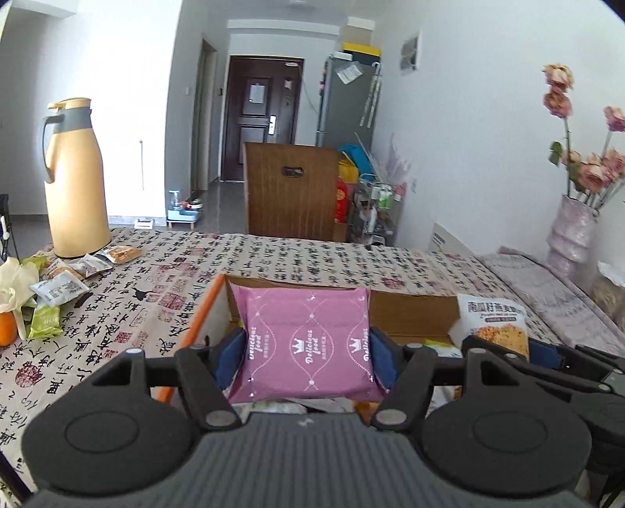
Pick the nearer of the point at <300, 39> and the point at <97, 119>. the point at <97, 119>
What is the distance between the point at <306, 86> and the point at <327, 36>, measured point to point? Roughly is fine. 3 feet
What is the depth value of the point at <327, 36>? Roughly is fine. 11 feet
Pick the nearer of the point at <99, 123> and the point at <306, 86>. the point at <99, 123>
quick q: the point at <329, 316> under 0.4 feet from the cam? no
